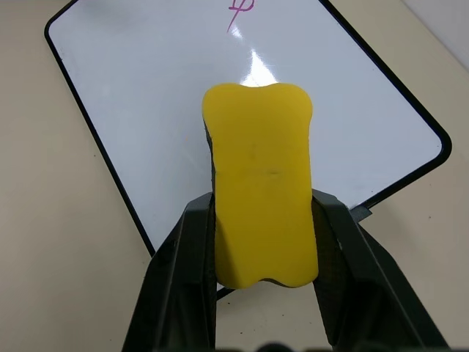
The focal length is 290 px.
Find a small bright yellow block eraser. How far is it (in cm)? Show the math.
Position in the image: (258, 126)
Opposite edges: (256, 87), (263, 279)
Span in pixels = sqrt((263 - 256)^2 + (279 - 87)^2) = 192 px
Actual span: about 6.1 cm
Depth = focal length * actual span / span in pixels = 290 * 6.1 / 192 = 9.2 cm
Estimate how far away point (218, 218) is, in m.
0.09
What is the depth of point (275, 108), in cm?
9.5
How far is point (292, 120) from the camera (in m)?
0.09
